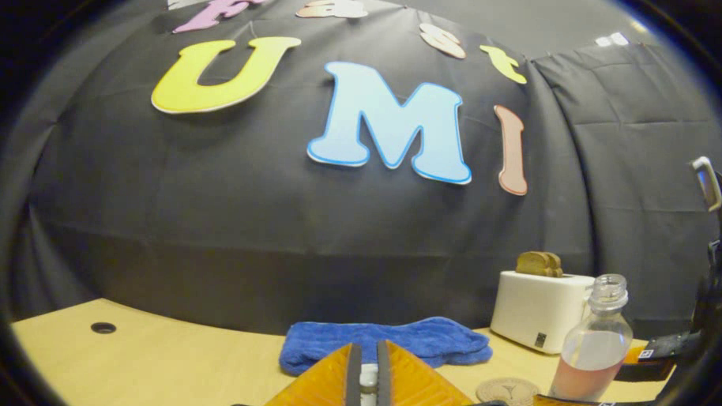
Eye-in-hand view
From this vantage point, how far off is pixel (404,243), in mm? From where the picture was taken, pixel (404,243) is about 506 millimetres away.
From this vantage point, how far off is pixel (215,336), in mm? From where the picture was taken, pixel (215,336) is about 354 millimetres away.
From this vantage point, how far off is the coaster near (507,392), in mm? From where the picture was taken, the coaster near (507,392) is about 197 millimetres away.
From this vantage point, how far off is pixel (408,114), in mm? From where the picture was taken, pixel (408,114) is about 572 millimetres away.
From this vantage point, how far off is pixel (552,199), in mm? From where the picture was taken, pixel (552,199) is about 638 millimetres away.
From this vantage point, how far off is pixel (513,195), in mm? From where the picture was taken, pixel (513,195) is about 615 millimetres away.
